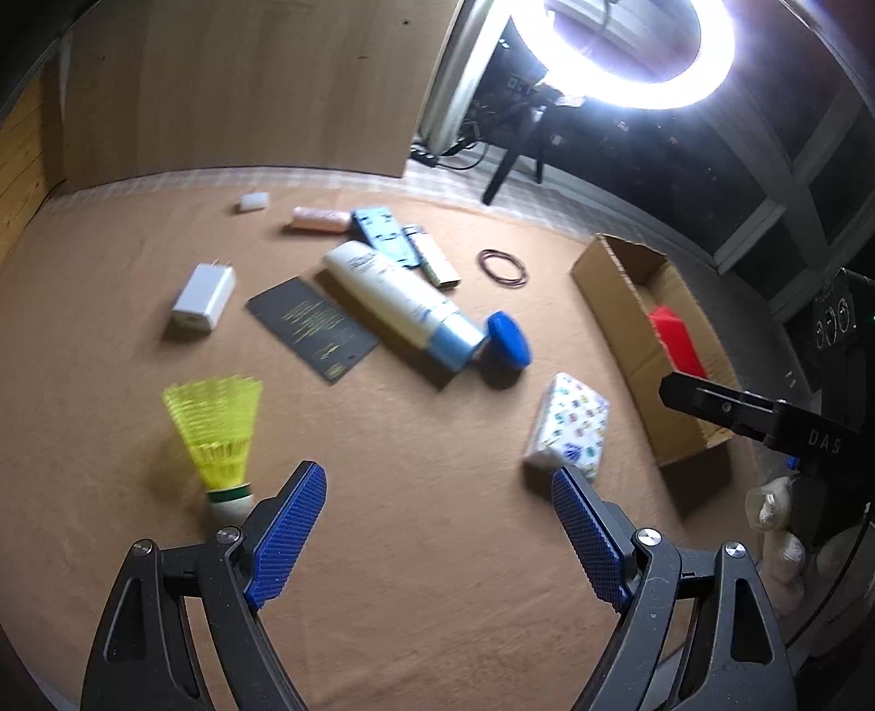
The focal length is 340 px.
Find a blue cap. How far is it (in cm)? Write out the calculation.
Location: (508, 344)
Edges: (492, 314), (523, 368)
Size in the image = sqrt((523 - 492)^2 + (368 - 314)^2) = 62 px
True size: about 4.8 cm
Depth = focal length * true size / size in the image = 340 * 4.8 / 62 = 26.3 cm
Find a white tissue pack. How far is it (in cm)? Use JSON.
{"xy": [572, 413], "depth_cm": 23.2}
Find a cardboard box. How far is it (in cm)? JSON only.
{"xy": [624, 280], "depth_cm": 29.5}
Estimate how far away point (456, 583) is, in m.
0.178
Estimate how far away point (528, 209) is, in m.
0.431
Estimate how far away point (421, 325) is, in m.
0.233
